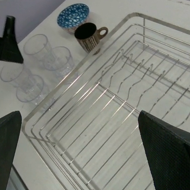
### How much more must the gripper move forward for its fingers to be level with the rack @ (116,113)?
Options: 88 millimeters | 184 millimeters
184 millimeters

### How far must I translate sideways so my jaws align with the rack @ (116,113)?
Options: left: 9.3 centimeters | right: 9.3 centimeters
right: 9.3 centimeters

